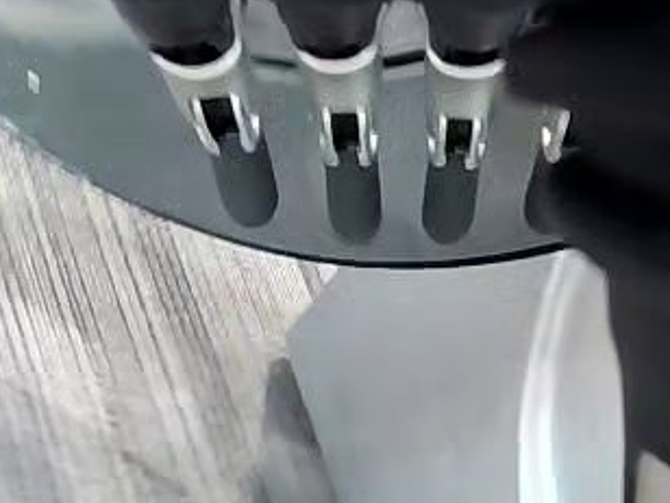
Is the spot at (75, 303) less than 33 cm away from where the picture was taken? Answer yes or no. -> No.
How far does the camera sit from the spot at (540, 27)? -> 6.7 cm.
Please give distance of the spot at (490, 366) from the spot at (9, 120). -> 21.7 cm.
